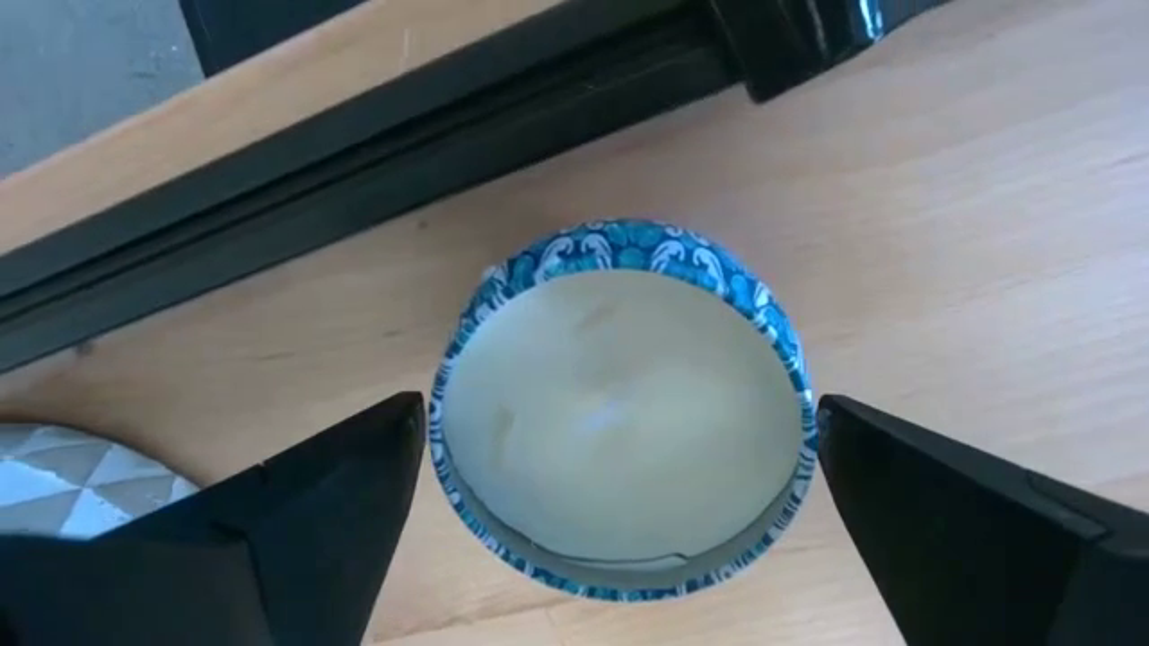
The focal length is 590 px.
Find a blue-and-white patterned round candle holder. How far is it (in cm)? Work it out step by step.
Position in the image: (618, 411)
Edges: (458, 328), (802, 500)
Size in pixels = √((802 − 458)² + (500 − 328)²) = 385 px
Real size ≈ 5.8 cm
Depth = focal length × real size ÷ size in pixels = 590 × 5.8 ÷ 385 = 8.9 cm
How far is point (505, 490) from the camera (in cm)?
9.9
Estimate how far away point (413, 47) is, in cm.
10.6
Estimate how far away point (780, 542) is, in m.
0.132
